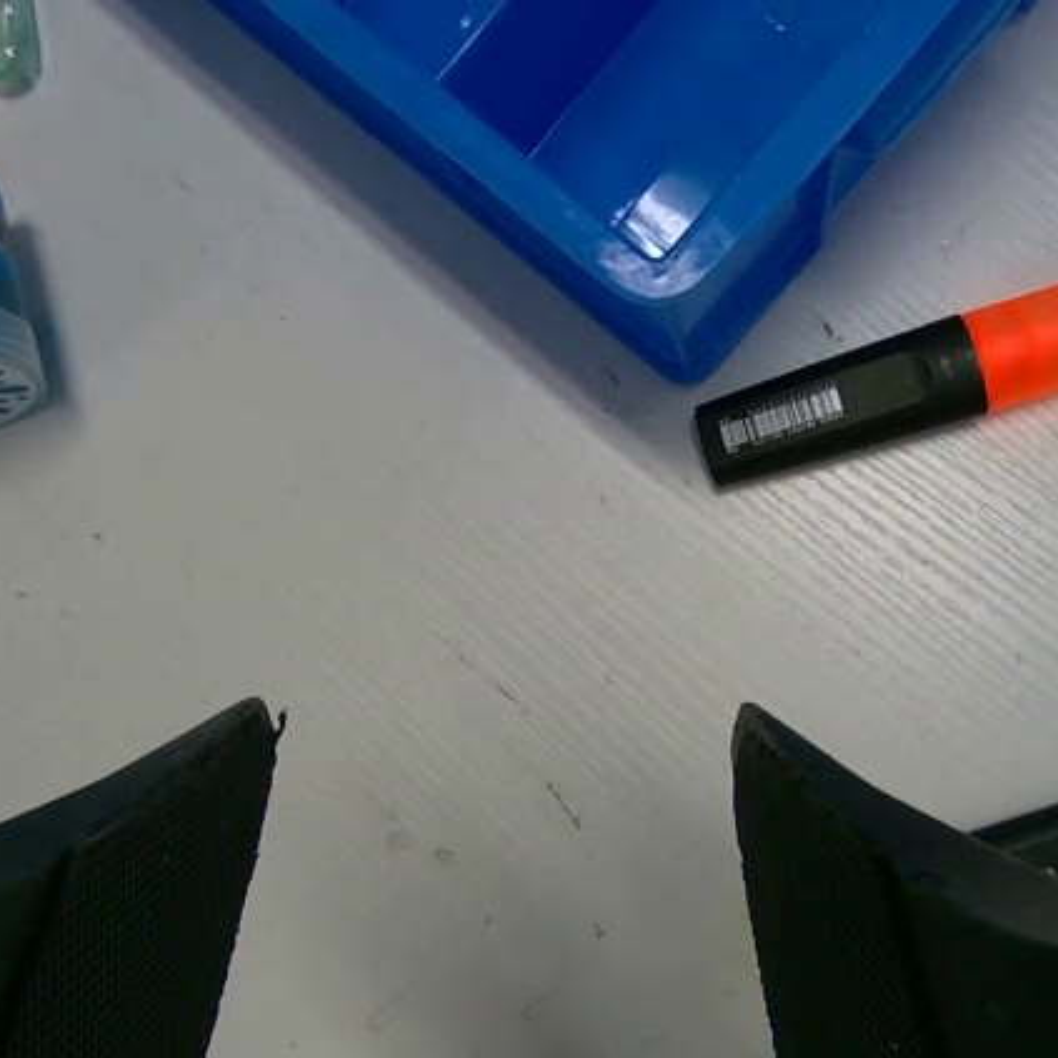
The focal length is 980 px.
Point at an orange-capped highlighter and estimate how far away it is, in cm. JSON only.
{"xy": [1016, 351], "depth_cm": 24.8}
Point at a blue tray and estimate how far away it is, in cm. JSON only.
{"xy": [659, 148], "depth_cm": 28.2}
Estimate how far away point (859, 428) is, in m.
0.259
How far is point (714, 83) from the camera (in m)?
0.280
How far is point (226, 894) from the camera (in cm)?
12.9
